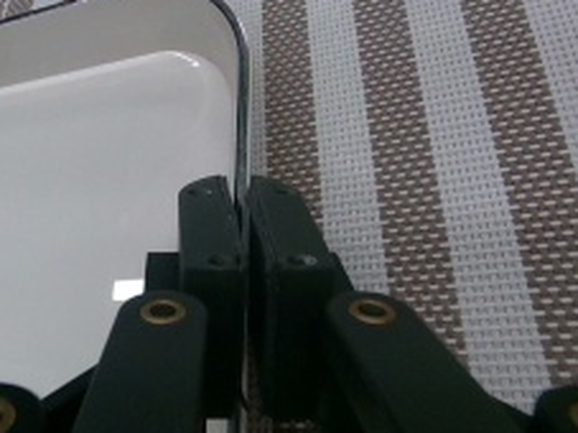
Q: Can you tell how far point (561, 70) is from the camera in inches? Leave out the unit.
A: 4.6
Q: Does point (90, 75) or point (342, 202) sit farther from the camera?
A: point (90, 75)
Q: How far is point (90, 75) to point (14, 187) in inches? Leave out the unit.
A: 1.5
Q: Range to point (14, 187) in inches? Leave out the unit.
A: 5.2
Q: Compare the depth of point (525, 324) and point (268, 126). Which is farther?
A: point (268, 126)
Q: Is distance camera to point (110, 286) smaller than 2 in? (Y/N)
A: N
